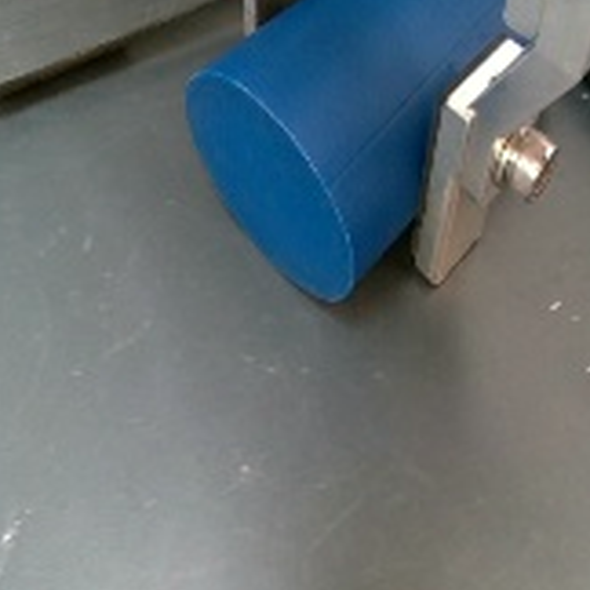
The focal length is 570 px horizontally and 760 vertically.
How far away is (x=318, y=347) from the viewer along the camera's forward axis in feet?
0.42

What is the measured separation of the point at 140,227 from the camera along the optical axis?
14.2 centimetres

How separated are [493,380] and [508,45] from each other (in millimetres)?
53

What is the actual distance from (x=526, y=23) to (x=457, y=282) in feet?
0.16

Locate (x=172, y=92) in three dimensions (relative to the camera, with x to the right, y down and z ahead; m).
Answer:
(-0.035, -0.044, 0.164)

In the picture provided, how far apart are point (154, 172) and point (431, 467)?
89mm

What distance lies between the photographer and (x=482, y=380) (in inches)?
4.86

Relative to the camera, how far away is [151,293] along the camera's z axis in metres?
0.13

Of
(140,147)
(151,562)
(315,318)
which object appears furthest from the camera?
(140,147)

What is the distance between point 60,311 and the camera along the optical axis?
130 mm

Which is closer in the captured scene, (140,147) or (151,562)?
(151,562)

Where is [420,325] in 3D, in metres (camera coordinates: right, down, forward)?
(0.029, 0.005, 0.130)

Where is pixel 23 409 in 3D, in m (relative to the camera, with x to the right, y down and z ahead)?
(-0.056, 0.018, 0.120)

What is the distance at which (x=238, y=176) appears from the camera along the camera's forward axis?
0.453 ft

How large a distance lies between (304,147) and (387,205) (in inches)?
0.88

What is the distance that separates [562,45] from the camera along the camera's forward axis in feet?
0.32

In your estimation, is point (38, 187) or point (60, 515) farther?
point (38, 187)

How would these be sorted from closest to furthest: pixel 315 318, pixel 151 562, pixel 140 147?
pixel 151 562
pixel 315 318
pixel 140 147

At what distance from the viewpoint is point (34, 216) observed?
5.63 inches

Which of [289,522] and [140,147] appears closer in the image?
[289,522]

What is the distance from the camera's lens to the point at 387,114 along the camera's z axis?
0.398 ft

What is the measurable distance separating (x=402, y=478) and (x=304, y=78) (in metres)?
0.07

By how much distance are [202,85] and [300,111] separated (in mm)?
28
